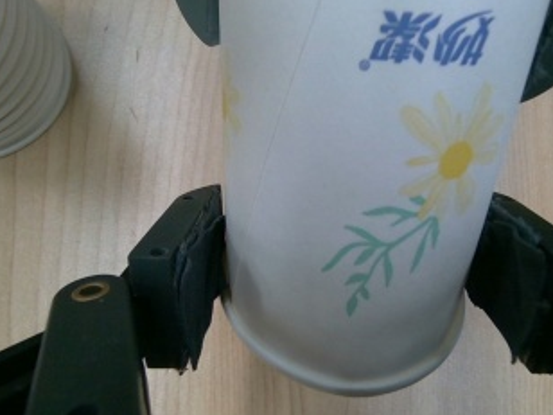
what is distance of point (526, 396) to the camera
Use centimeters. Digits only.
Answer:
15.3
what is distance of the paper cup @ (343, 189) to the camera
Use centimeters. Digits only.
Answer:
5.7
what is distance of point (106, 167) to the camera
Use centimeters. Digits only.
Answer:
15.7
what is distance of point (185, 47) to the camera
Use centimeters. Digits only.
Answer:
16.8
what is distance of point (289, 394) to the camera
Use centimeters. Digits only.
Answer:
14.8
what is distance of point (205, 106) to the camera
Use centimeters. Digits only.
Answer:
16.4
